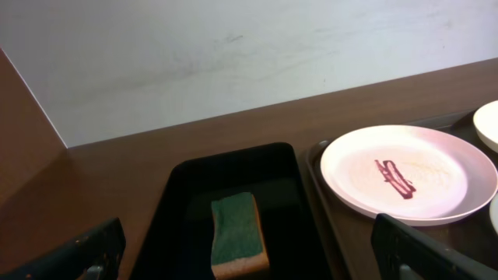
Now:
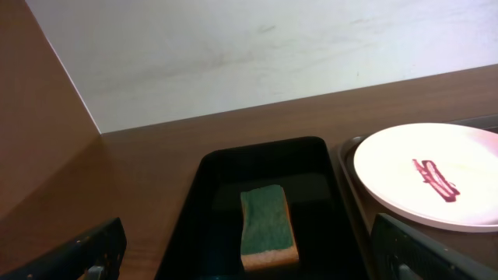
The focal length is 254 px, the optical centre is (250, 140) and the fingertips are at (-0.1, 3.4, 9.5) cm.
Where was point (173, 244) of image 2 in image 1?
[142, 259]
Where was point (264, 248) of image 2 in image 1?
[234, 256]
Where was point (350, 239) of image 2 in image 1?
[317, 242]
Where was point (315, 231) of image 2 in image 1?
[285, 236]
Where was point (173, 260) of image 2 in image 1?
[141, 276]
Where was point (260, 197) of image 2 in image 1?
[230, 206]
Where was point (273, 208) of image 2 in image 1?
[243, 216]
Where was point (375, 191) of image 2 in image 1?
[341, 193]
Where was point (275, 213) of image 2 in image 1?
[245, 220]
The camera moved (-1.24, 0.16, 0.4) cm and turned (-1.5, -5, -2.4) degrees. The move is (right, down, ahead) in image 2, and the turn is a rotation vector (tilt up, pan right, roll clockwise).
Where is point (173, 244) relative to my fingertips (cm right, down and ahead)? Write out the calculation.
In image 1: (142, 259)
Lens distortion: small
Corrected for the turn = (142, 259) rotated by (1.5, 5, 2.4) degrees = (164, 243)
Disparity in x = 164 - 173 = -9 px, too small to triangulate
Depth ~ 27.1 cm
Right of the camera = (x - centre x) * depth / focal length = (173 - 250) * 27.1 / 254 = -8.2 cm
Down from the camera = (y - centre y) * depth / focal length = (244 - 140) * 27.1 / 254 = 11.1 cm
From the fingertips = (right, down, depth) - fingertips = (-8.2, 11.1, 27.1) - (-0.1, 3.4, 9.5) = (-8.1, 7.7, 17.6) cm
Between the fingers? no
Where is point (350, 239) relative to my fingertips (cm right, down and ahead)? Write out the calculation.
In image 1: (317, 242)
Lens distortion: small
Corrected for the turn = (317, 242) rotated by (1.5, 5, 2.4) degrees = (336, 240)
Disparity in x = 336 - 350 = -14 px
Pixels from centre = 336 - 250 = 86 px
Depth = (focal length * move right - pixels from centre * move ahead) / disparity = (254 * (-1.24) - 86 * 0.4) / (-14) = (-314.96 - 34.4) / (-14) = -349.36 / (-14) = 25.0 cm
Right of the camera ~ 10.0 cm
Down from the camera ~ 9.9 cm
From the fingertips = (right, down, depth) - fingertips = (10.0, 9.9, 25.0) - (-0.1, 3.4, 9.5) = (10.1, 6.5, 15.5) cm
Between the fingers? no
